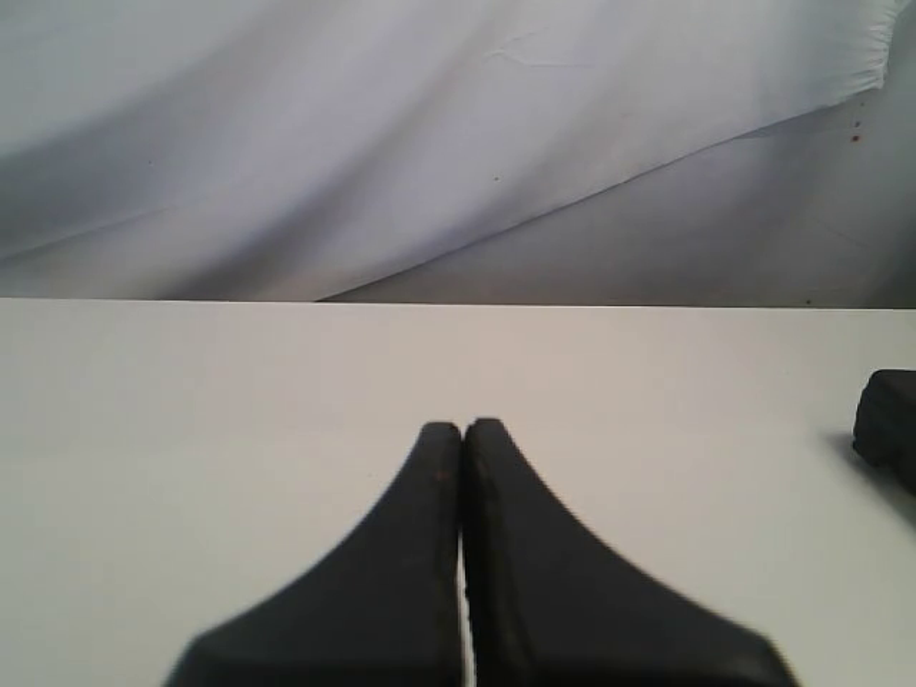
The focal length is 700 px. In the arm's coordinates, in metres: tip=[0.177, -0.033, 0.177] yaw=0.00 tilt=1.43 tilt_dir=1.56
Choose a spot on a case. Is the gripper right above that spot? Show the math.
Case: pixel (890, 421)
Spot straight below the gripper: below the picture
Error right in the picture ~ 0.293 m
Error up in the picture ~ 0.277 m
Picture right, in the arm's axes = (cos(yaw), sin(yaw)) = (cos(0.00), sin(0.00)) = (1.000, 0.000)
Picture up, in the arm's axes = (-sin(yaw), cos(yaw)) = (0.000, 1.000)
Move = error right * picture right + error up * picture up = 0.293 * (1.000, 0.000) + 0.277 * (0.000, 1.000) = (0.293, 0.277) m
Goal = tip + move = (0.177, -0.033) + (0.293, 0.277) = (0.470, 0.244) m
Distance to move = sqrt(0.293**2 + 0.277**2) = 0.403 m
Lined up (within 0.02 m)? 0.403 >= 0.02, so no
